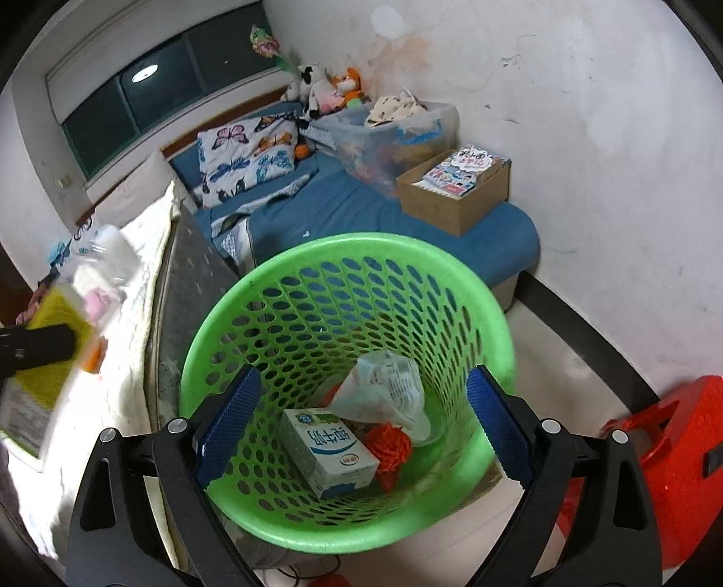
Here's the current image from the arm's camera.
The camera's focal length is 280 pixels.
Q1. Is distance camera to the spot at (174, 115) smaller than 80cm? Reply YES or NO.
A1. NO.

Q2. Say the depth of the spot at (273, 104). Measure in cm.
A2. About 136.0cm.

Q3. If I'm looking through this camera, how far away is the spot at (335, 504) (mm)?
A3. About 205mm.

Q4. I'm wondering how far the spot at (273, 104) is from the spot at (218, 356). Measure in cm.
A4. About 169.3cm.

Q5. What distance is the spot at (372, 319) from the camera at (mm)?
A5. About 338mm.

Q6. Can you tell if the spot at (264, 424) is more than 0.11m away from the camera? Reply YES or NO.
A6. YES.

